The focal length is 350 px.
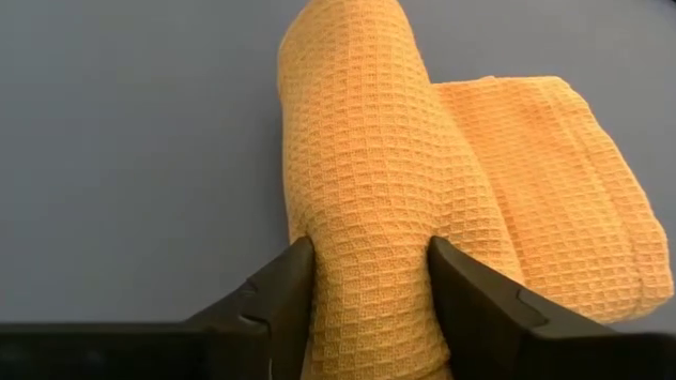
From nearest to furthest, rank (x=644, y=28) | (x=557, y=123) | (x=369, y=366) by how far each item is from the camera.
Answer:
(x=369, y=366), (x=557, y=123), (x=644, y=28)

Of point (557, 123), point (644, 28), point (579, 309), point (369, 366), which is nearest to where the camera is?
point (369, 366)

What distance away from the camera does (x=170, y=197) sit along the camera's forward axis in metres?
0.14

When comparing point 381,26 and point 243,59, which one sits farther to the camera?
point 243,59

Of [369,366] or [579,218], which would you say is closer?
[369,366]

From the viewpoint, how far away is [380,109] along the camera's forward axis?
0.11 meters

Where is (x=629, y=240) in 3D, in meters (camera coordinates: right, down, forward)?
(0.108, 0.019, 0.126)

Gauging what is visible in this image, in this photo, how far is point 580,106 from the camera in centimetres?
15.4

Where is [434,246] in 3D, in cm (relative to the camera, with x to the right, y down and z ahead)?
(2.8, 1.6, 9.8)

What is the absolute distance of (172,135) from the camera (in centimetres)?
14.8

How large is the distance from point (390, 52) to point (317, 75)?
0.03m

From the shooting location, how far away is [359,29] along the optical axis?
0.12 metres

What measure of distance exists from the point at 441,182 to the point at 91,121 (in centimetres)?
14.3

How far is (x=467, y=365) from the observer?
0.08 metres

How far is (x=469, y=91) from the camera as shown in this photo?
0.517 ft

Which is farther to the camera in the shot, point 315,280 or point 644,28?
point 644,28

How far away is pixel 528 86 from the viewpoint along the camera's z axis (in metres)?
0.16

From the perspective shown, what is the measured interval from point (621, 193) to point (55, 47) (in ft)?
0.81

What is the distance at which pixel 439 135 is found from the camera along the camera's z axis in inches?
4.50

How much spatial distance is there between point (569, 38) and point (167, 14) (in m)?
0.23

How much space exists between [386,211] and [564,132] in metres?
0.10

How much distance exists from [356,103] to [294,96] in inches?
0.96

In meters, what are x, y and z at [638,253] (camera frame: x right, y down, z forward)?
(0.110, 0.023, 0.124)
